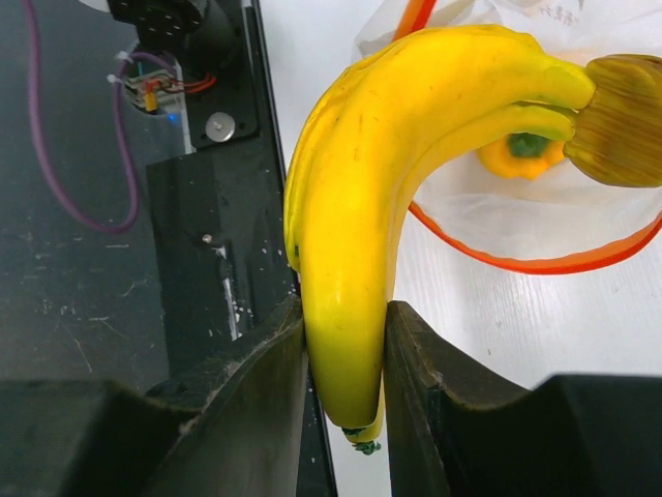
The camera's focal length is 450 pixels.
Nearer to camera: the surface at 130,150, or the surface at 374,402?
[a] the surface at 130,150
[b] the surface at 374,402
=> b
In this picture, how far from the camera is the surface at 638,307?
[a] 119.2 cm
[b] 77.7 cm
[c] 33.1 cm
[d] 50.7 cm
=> c
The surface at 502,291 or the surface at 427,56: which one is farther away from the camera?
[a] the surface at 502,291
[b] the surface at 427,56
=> a
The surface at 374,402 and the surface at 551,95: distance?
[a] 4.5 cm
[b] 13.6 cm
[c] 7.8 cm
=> b
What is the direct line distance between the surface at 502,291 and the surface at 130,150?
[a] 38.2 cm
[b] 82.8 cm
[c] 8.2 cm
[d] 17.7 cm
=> a
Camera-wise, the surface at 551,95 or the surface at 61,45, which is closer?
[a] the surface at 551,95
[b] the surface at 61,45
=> a
